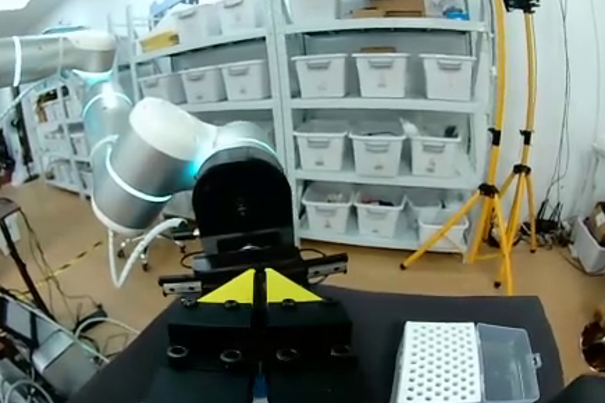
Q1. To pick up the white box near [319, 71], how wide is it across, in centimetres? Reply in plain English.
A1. Just about 26 cm.

